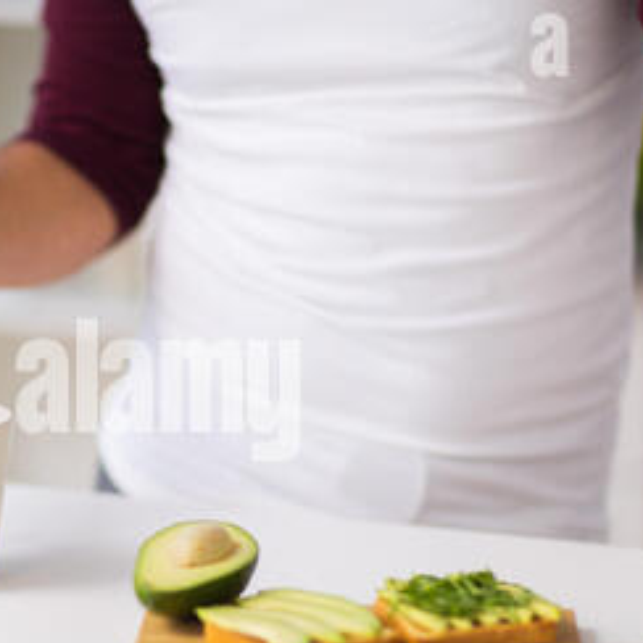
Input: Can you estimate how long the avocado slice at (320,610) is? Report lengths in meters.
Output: 0.073 meters
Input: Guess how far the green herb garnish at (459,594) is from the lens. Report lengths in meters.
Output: 1.176 meters
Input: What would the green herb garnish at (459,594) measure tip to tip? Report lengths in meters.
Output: 0.076 meters
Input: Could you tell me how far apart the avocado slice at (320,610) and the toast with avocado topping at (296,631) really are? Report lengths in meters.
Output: 0.036 meters
